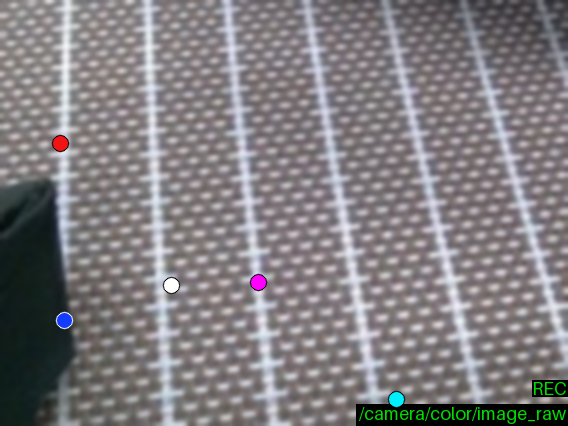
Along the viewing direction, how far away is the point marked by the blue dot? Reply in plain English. The distance from the camera to the point marked by the blue dot is 96 millimetres.
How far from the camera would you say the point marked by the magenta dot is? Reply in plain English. In this image, the depth of the point marked by the magenta dot is roughly 102 millimetres.
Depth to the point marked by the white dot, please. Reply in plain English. The z-distance from the camera to the point marked by the white dot is 103 millimetres.
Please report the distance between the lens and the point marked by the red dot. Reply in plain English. The camera sees the point marked by the red dot at a depth of 112 millimetres.
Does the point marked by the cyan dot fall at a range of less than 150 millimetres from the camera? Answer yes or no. Yes
